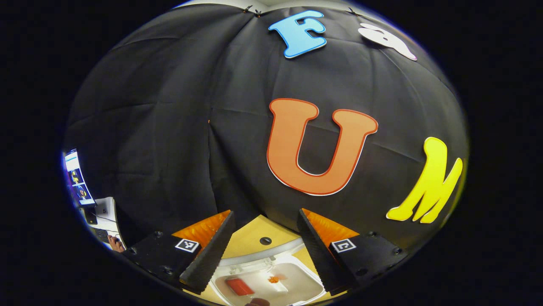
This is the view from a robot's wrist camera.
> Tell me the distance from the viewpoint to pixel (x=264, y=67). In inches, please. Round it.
14 inches
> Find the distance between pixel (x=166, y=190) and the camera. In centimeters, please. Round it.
45 centimeters
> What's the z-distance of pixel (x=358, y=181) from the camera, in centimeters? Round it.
28 centimeters
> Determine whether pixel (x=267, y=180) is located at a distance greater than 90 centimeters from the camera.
no
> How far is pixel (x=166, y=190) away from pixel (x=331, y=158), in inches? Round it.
25 inches
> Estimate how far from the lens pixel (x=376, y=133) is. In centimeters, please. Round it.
24 centimeters
